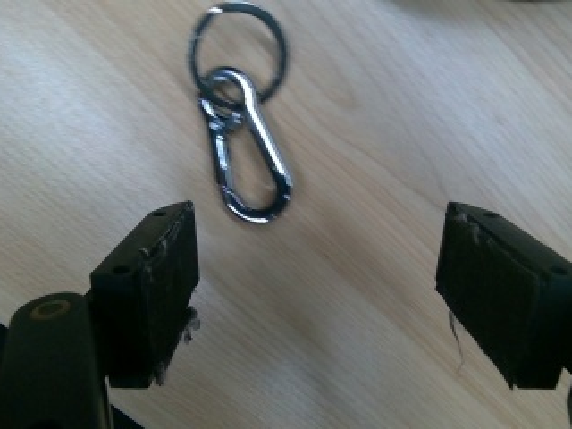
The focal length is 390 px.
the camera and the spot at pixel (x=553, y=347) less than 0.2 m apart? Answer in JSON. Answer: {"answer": true}
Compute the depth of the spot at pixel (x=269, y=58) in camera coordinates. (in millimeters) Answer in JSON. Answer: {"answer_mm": 120}
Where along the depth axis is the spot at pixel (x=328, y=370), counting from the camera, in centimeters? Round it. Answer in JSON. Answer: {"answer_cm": 14}
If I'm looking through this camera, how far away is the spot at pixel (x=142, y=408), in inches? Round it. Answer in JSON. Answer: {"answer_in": 5}
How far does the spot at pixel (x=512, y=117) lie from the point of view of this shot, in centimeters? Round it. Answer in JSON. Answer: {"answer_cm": 13}
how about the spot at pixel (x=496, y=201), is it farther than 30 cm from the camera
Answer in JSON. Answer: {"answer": false}
